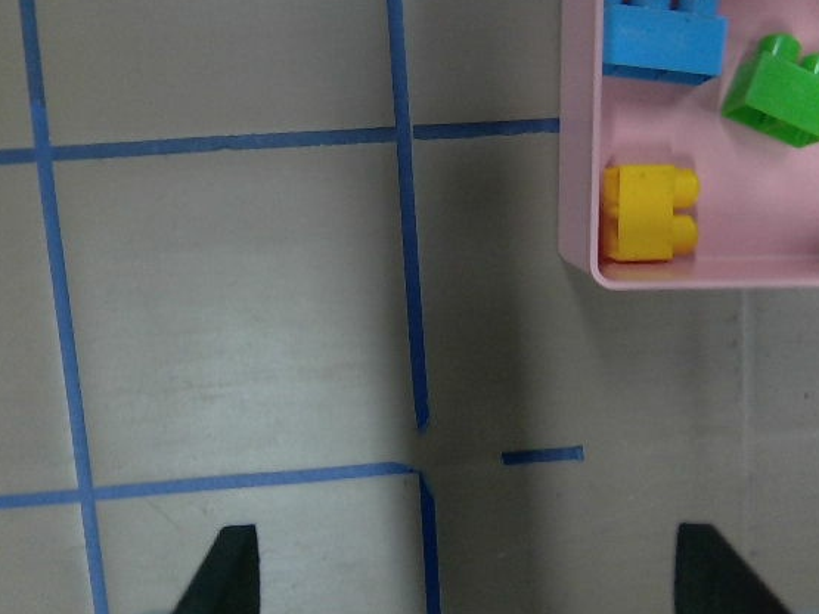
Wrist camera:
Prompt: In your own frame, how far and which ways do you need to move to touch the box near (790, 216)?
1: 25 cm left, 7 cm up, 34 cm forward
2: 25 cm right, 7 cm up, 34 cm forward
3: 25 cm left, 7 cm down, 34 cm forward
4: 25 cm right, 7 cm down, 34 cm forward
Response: 2

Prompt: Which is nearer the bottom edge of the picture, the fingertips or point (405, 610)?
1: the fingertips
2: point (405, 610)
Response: 2

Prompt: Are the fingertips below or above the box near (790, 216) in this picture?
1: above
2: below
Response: 2

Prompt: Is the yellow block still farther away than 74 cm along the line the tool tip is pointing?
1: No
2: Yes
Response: 1

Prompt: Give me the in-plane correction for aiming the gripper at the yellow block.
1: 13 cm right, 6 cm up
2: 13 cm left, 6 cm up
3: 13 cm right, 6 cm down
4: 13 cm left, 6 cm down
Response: 1

